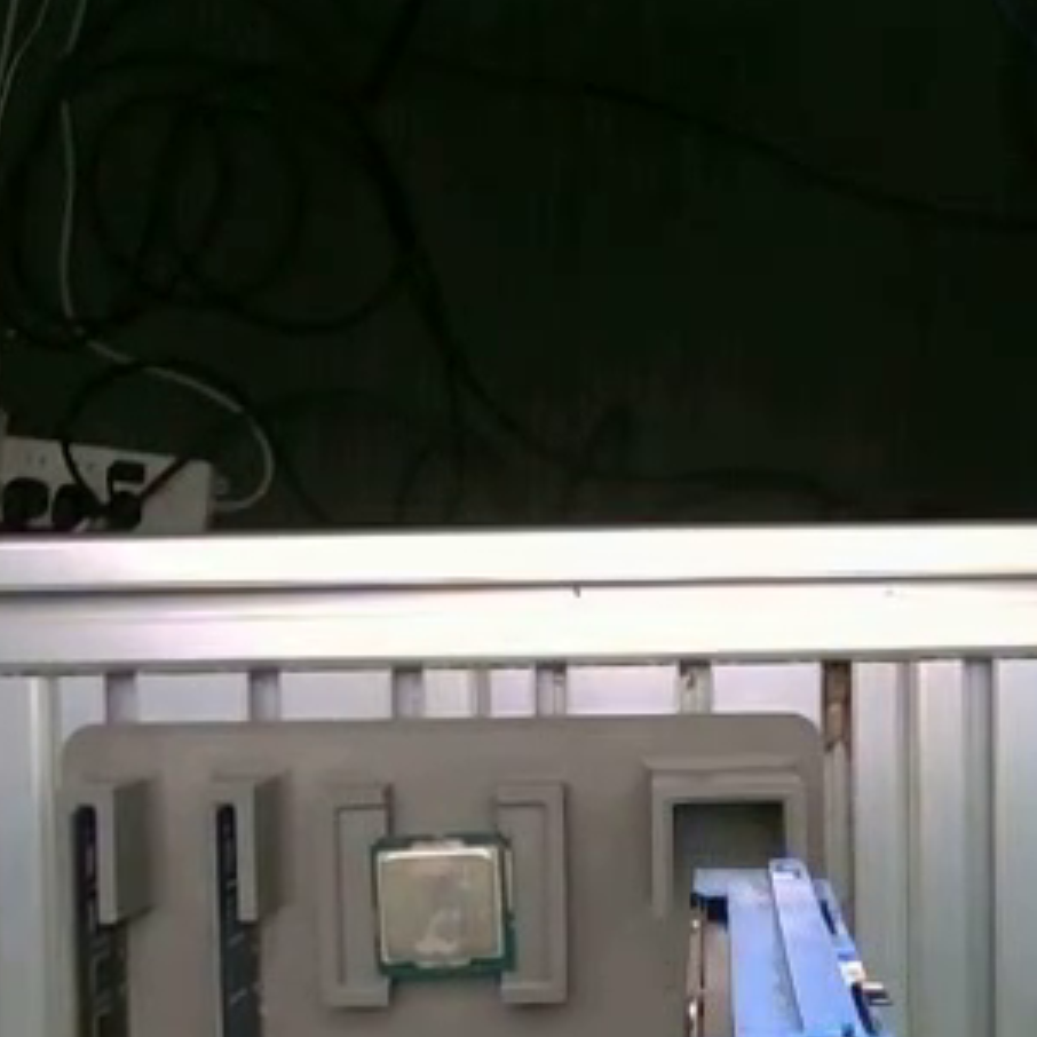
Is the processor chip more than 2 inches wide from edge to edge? no
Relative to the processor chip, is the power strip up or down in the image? up
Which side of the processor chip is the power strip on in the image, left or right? left
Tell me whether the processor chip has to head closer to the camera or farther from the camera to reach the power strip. farther
